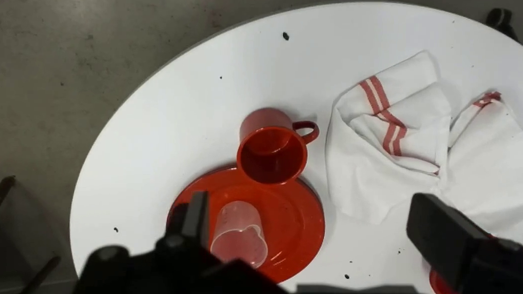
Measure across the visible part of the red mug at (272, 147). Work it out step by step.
Real size ≈ 10.1 cm
Edges: (260, 182), (285, 114)
Size in pixels = √((285 - 260)² + (182 - 114)²) = 72 px
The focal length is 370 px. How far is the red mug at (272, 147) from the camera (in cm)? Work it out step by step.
Distance from the camera = focal length × real size / size in pixels = 370 × 10.1 / 72 = 51.9 cm
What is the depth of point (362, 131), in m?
0.51
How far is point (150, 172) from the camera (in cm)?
58.7
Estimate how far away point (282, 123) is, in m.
0.48
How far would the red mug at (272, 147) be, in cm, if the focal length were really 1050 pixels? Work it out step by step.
Distance from the camera = focal length × real size / size in pixels = 1050 × 10.1 / 72 = 147.3 cm
